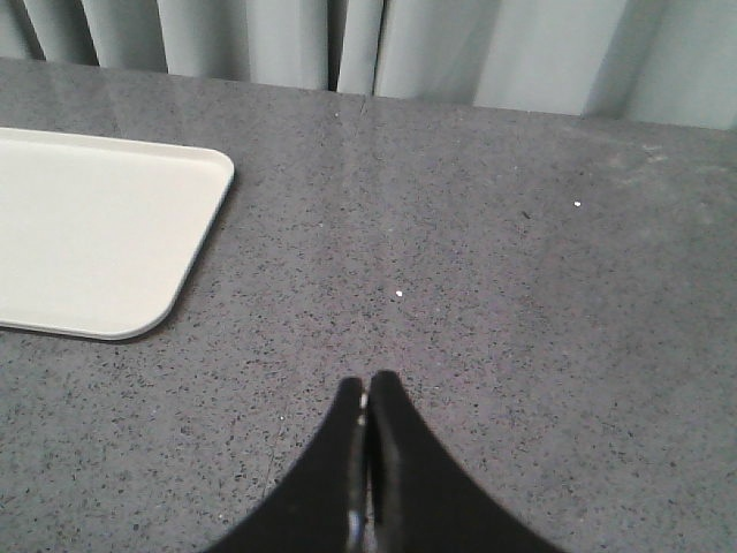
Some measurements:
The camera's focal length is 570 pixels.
depth to pixel (92, 184): 0.497 m
depth to pixel (363, 60): 0.621 m
depth to pixel (665, 33): 0.581 m
depth to pixel (494, 300): 0.425 m
depth to pixel (36, 349): 0.374 m
depth to pixel (103, 196): 0.488 m
camera-to-pixel (413, 89) distance: 0.640 m
3D dist pixel (665, 33) to pixel (103, 196): 0.565 m
